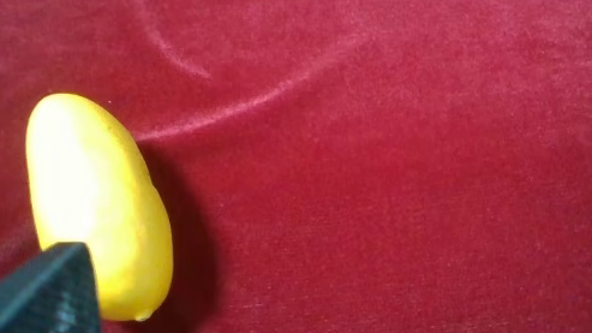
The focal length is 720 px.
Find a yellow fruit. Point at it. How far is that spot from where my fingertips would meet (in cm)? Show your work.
Where the fingertips would meet: pixel (373, 290), depth ~ 12.0 cm
Yellow fruit: pixel (95, 196), depth ~ 33.5 cm
Ahead = object depth - fingertip depth = 33.5 - 12.0 = 21.5 cm
Right of the fingertips ~ -12.0 cm
Down from the fingertips ~ 1.1 cm
Straight-line distance = sqrt(ahead**2 + right**2 + down**2) = sqrt(21.5**2 + (-12.0)**2 + 1.1**2) = 24.6 cm
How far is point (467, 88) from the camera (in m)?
0.424
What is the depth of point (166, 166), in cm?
40.9
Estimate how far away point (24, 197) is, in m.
0.404
